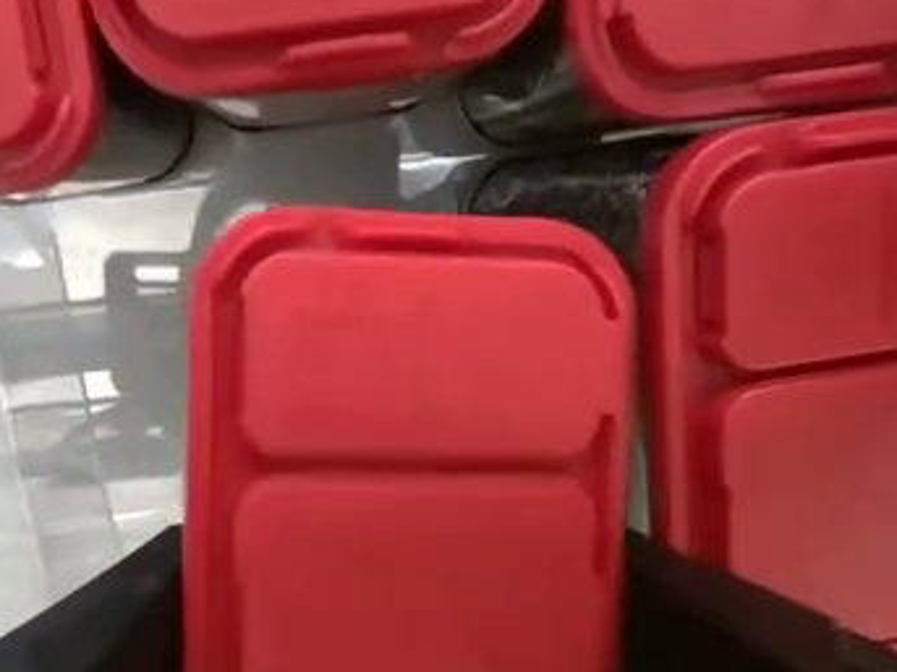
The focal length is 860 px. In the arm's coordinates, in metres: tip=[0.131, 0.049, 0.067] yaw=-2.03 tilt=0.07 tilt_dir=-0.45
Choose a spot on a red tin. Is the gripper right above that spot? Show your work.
Red tin: pixel (409, 505)
Going straight down, the gripper lands at: (405, 559)
Gap right in the image ≈ -0.002 m
Gap up in the image ≈ 0.015 m
Image right, in the arm's axes = (cos(yaw), sin(yaw)) = (cos(-2.03), sin(-2.03)) = (-0.443, -0.896)
Image up, in the arm's axes = (-sin(yaw), cos(yaw)) = (0.896, -0.443)
Move = gap right × image right + gap up × image up = -0.002 × (-0.443, -0.896) + 0.015 × (0.896, -0.443) = (0.014, -0.005) m
Target = tip + move = (0.131, 0.049) + (0.014, -0.005) = (0.145, 0.044) m
Distance to move = √(0.014² + (-0.005)²) = 0.015 m
Lined up (within 0.02 m)? 0.015 < 0.02, so yes
